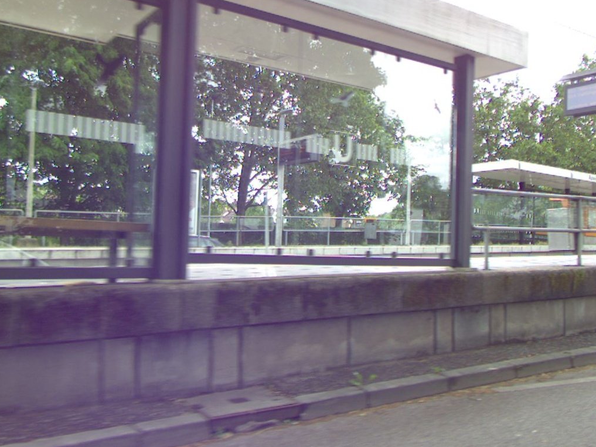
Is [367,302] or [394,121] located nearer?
[367,302]

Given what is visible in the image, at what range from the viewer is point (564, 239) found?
8135 millimetres

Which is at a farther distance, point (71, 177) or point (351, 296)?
point (71, 177)

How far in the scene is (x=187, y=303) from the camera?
4.32m

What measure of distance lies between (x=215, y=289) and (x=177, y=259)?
0.38m

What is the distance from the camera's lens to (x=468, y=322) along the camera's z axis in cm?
661

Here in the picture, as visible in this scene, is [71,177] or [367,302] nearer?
[367,302]

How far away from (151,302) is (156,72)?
171 cm

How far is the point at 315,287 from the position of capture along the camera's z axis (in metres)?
5.16

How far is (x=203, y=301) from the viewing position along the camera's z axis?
447 cm

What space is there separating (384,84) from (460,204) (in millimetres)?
2270

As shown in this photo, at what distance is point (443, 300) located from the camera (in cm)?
622

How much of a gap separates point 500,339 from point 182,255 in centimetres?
417

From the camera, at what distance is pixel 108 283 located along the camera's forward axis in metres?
4.06

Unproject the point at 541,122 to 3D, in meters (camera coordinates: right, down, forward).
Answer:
(17.17, -6.93, 44.07)

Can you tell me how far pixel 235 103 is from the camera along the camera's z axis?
36.2 metres

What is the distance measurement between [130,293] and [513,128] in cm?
4362

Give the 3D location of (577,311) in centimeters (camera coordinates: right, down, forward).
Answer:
(353, 108, 797)

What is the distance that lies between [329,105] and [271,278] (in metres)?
28.9

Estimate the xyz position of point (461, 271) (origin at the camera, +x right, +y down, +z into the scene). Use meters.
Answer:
(1.69, 0.49, 6.39)

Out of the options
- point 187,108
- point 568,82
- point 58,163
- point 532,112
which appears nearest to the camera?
point 187,108

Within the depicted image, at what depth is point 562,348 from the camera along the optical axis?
22.5 ft

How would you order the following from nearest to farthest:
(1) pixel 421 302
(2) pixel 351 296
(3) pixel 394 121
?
(2) pixel 351 296 → (1) pixel 421 302 → (3) pixel 394 121
